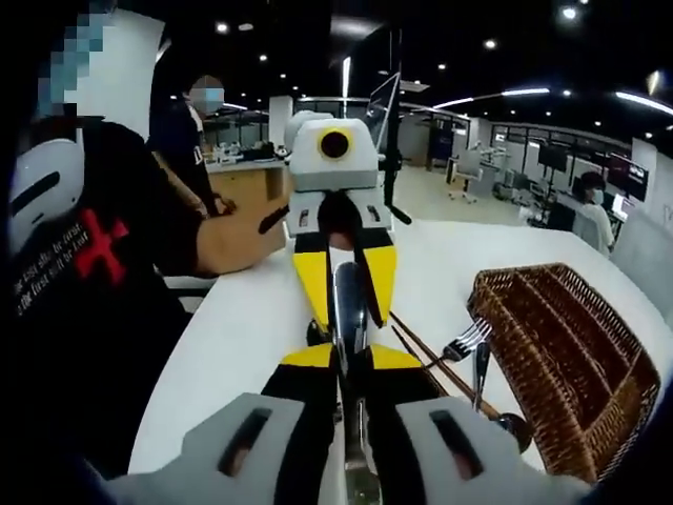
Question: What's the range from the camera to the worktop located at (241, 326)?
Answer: 233 millimetres.

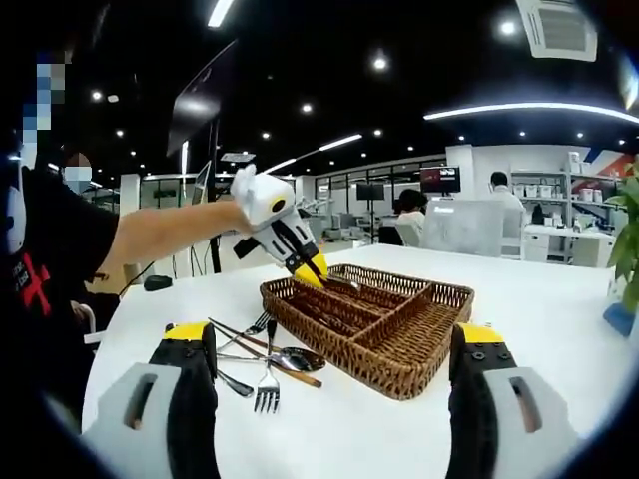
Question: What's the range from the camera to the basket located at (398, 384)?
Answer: 166 millimetres.

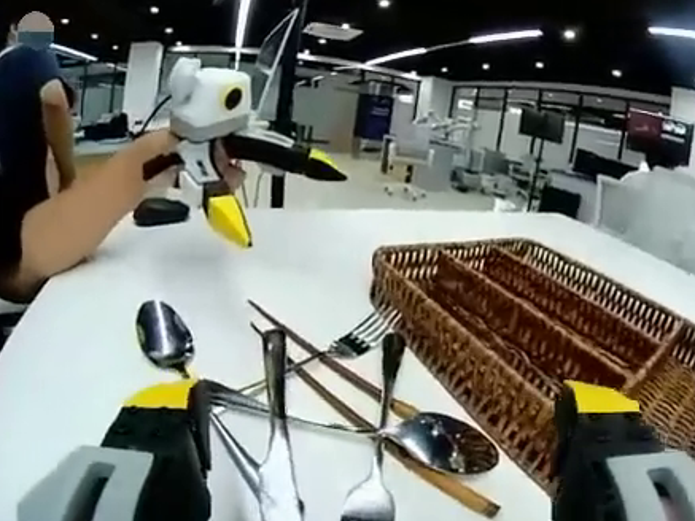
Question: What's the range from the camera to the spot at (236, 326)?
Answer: 282 millimetres.

